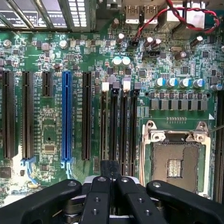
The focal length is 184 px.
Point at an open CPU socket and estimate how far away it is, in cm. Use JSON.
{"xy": [177, 158], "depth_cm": 19.5}
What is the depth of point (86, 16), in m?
0.15
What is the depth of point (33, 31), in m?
0.19
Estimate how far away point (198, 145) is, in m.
0.19
